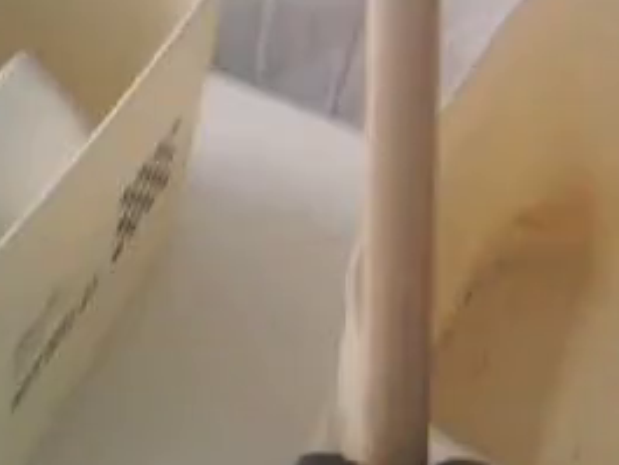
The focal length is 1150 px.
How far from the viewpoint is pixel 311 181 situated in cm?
57.0

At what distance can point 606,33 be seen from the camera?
45.0 cm

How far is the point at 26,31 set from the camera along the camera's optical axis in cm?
53.9

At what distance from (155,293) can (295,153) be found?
0.12 m

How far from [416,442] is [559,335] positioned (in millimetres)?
413

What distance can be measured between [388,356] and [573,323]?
0.42 meters

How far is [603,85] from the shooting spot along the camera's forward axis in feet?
1.54

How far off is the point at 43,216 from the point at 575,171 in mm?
267

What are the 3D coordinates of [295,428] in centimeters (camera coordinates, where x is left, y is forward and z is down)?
(0.6, 46.6, 7.9)

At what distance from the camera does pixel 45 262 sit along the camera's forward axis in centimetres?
34.9

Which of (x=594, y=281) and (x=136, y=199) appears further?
(x=594, y=281)

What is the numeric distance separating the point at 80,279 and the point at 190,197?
16.4 centimetres

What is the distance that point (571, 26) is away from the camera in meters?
0.44

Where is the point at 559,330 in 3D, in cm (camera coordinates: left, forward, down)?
(-11.3, 51.2, 4.4)

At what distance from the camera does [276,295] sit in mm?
515

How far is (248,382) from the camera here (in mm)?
480

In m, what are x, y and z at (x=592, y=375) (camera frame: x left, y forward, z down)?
(-0.124, 0.495, 0.063)

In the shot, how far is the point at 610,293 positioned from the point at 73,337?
0.825ft

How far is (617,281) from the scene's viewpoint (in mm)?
537
